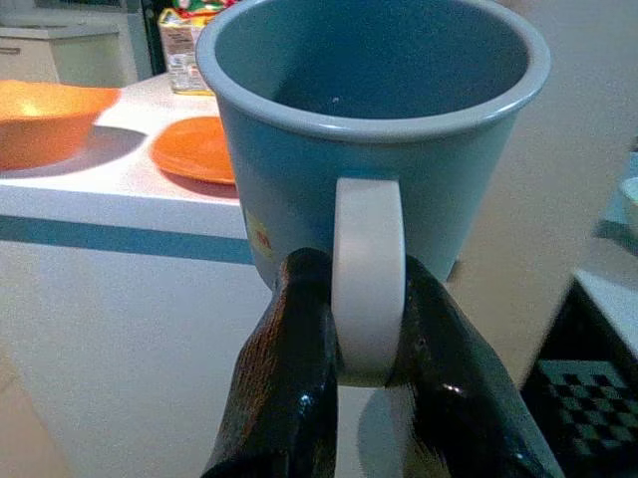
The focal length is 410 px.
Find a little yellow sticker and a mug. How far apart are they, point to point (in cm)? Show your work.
Little yellow sticker: at (257, 233), depth ≈ 12.1 cm
Mug: at (395, 179), depth ≈ 8.3 cm
Gap in the image plane ≈ 3.6 cm
Depth gap = 12.1 − 8.3 = 3.8 cm
Distance = √(gap in the image plane² + depth gap²) = √(3.6² + 3.8²) = 5.2 cm
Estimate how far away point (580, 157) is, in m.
0.266
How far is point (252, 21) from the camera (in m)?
0.113
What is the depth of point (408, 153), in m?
0.079
